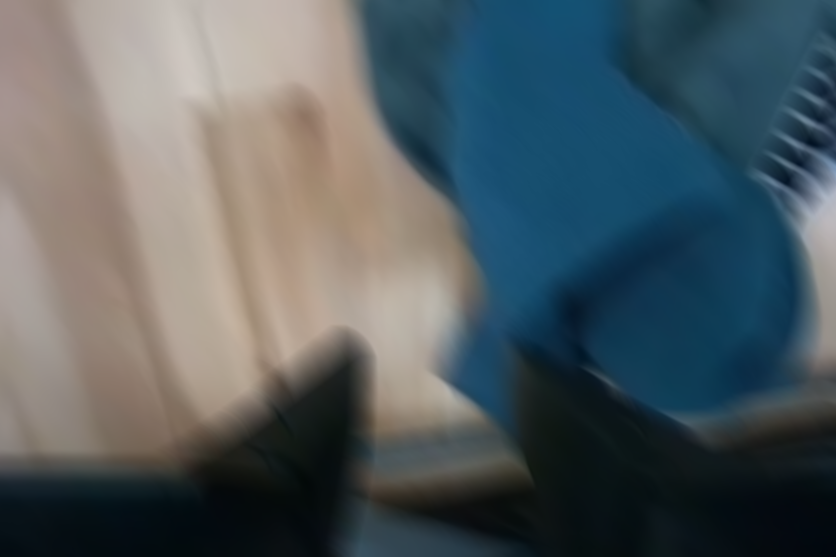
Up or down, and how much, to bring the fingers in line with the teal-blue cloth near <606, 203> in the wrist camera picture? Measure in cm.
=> up by 2.8 centimetres
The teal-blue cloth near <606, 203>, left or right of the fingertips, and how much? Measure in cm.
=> right by 5.2 centimetres
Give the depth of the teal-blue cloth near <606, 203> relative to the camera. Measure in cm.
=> 14.6 centimetres
